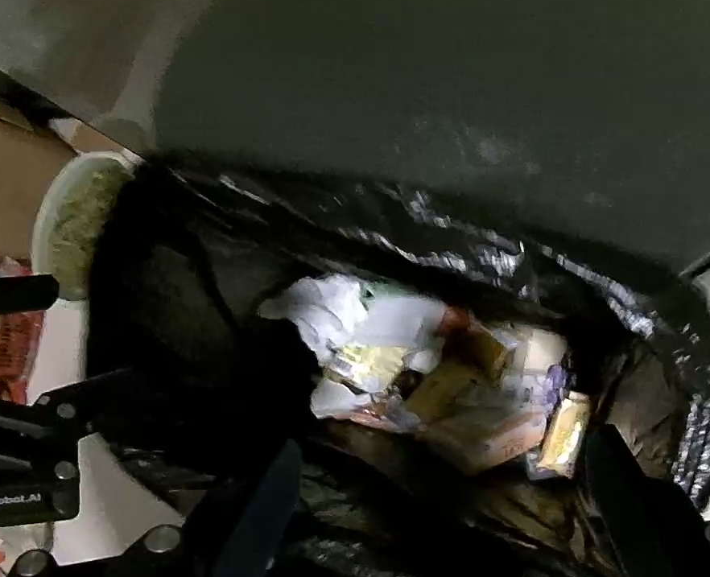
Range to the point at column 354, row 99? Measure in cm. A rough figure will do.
17

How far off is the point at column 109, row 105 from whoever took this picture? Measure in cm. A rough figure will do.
24

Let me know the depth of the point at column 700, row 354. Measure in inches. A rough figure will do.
9

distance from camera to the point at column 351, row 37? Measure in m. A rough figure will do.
0.13

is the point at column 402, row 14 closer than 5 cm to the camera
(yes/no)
no

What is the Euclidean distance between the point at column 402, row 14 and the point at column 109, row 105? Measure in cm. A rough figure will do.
20

